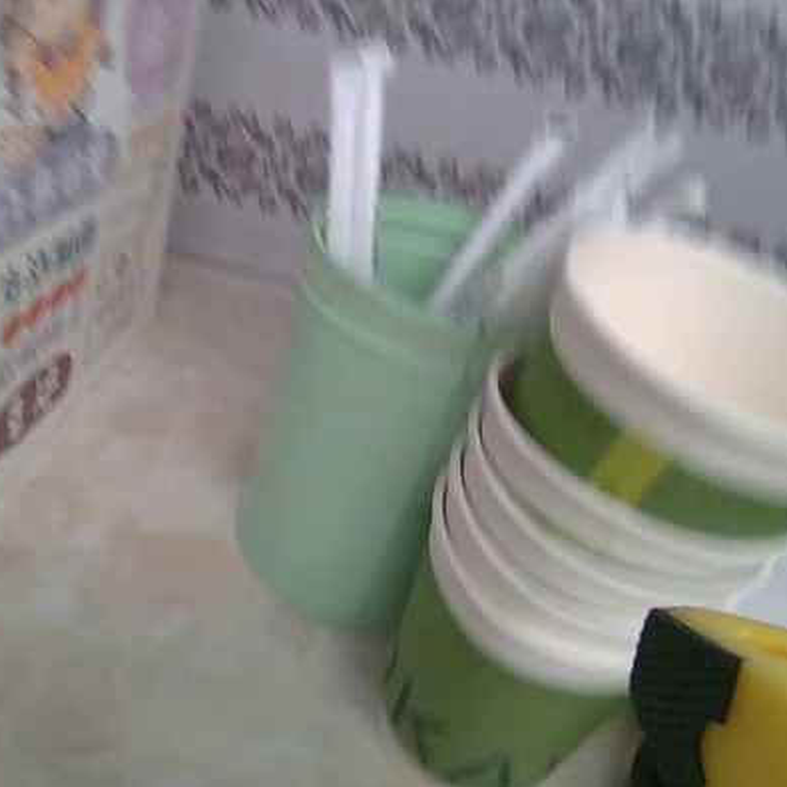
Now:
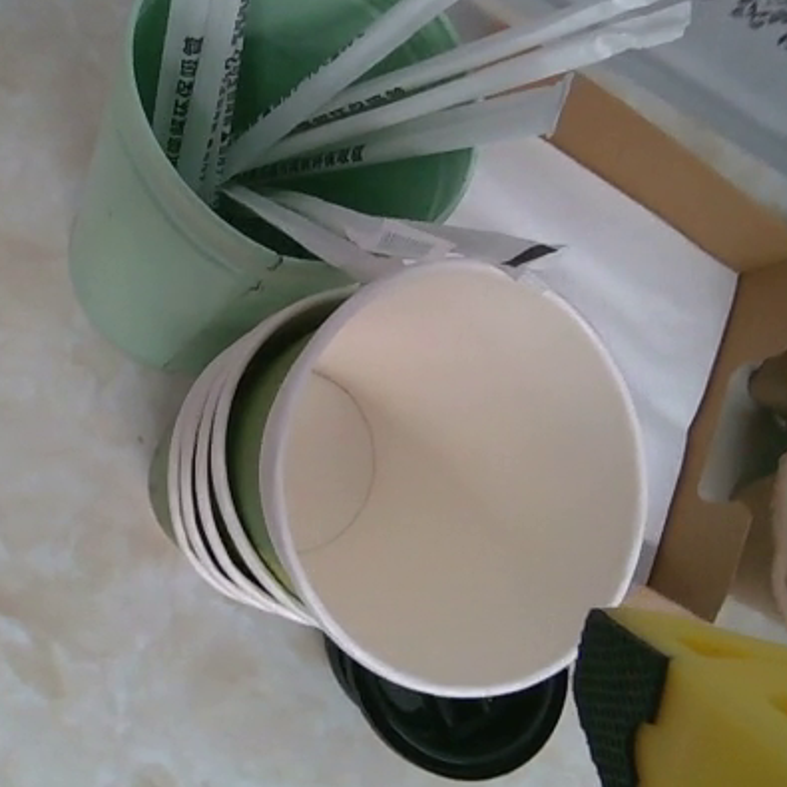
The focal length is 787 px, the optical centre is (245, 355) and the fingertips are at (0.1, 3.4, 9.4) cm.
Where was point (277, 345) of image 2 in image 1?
[510, 377]
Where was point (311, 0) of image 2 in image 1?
[406, 266]
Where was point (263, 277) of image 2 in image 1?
[468, 363]
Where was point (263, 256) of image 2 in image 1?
[468, 333]
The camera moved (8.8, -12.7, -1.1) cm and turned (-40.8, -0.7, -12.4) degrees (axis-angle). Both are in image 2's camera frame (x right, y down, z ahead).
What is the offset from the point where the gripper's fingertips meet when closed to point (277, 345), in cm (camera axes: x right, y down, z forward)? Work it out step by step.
In image 1: (510, 377)
Lens distortion: small
Without the rotation = (510, 377) rotated by (40.8, 0.7, 12.4) degrees = (648, -197)
Shift in y = -197 − 345 = -542 px
Pixels from centre = -197 − 355 = -552 px
Depth = (focal length × move down − pixels from centre × move ahead) ÷ shift = (787 × (-12.7) − (-552) × (-1.1)) ÷ (-542) = (-9994.9 − 607.2) ÷ (-542) = -10602.1 ÷ (-542) = 19.6 cm
Right of the camera = (x − centre x) × depth ÷ focal length = (277 − 245) × 19.6 ÷ 787 = 0.8 cm
Down from the camera = (y − centre y) × depth ÷ focal length = (345 − 355) × 19.6 ÷ 787 = -0.2 cm
Offset = (right, down, depth) − fingertips = (0.8, -0.2, 19.6) − (0.1, 3.4, 9.4) = (0.7, -3.6, 10.2) cm
If I closed now, would that point be between the fingertips? no
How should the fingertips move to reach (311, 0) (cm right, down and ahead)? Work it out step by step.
In image 1: (406, 266)
Lens distortion: small
Without the rotation = (406, 266) rotated by (40.8, 0.7, 12.4) degrees = (591, -423)
Shift in y = -423 − 0 = -423 px
Pixels from centre = -423 − 355 = -778 px
Depth = (focal length × move down − pixels from centre × move ahead) ÷ shift = (787 × (-12.7) − (-778) × (-1.1)) ÷ (-423) = (-9994.9 − 855.8) ÷ (-423) = -10850.7 ÷ (-423) = 25.7 cm
Right of the camera = (x − centre x) × depth ÷ focal length = (311 − 245) × 25.7 ÷ 787 = 2.2 cm
Down from the camera = (y − centre y) × depth ÷ focal length = (0 − 355) × 25.7 ÷ 787 = -11.6 cm
Offset = (right, down, depth) − fingertips = (2.2, -11.6, 25.7) − (0.1, 3.4, 9.4) = (2.1, -15.0, 16.3) cm
If I closed now, would that point be between the fingertips? no
